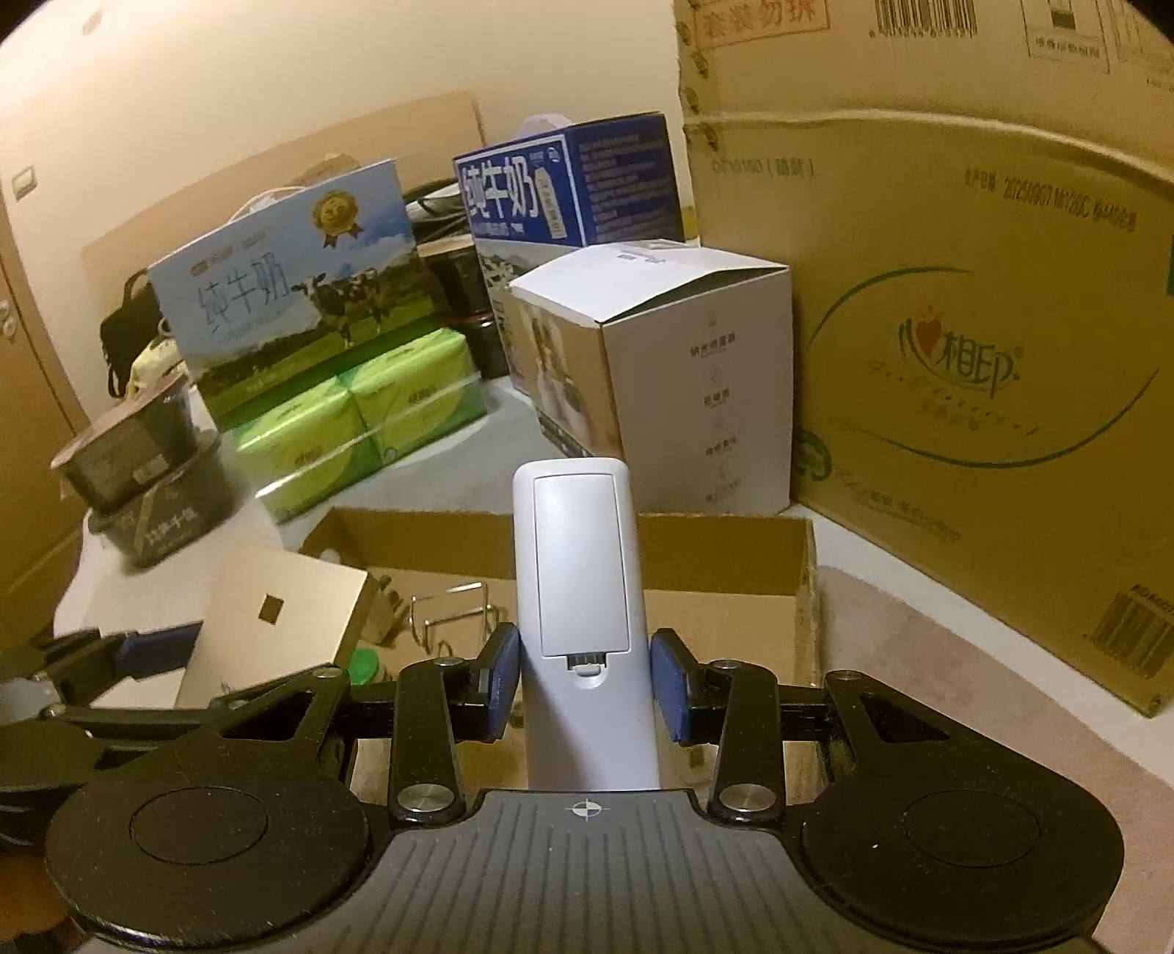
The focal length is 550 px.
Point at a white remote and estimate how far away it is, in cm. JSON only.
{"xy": [580, 597], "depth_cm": 14.0}
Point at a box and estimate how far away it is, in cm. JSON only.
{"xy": [654, 352], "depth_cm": 26.7}
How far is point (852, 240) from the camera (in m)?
0.241
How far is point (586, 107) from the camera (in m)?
1.099
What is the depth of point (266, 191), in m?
1.173
